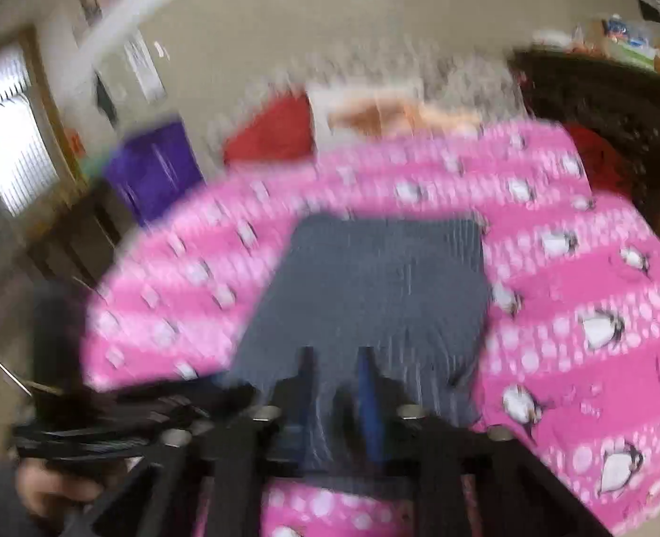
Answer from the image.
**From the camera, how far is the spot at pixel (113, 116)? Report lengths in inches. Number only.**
58.5

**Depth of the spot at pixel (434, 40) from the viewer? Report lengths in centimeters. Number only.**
77.9

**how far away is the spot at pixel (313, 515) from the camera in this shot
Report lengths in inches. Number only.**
6.8

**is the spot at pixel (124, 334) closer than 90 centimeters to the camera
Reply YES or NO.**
YES

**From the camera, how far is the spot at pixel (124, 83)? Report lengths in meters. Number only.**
1.308

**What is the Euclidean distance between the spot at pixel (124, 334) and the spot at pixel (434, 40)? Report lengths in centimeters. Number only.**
127.3

